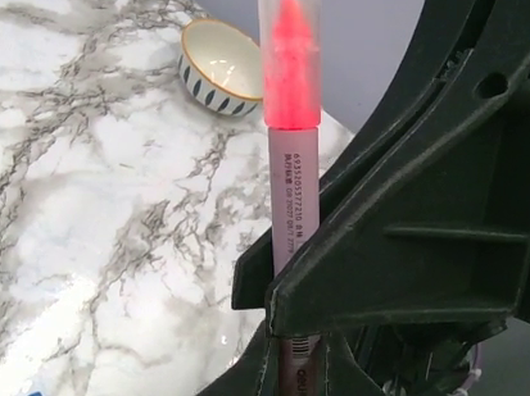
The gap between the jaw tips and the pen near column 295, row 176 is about 5.6 cm.
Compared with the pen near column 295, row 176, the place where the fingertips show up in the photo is lower.
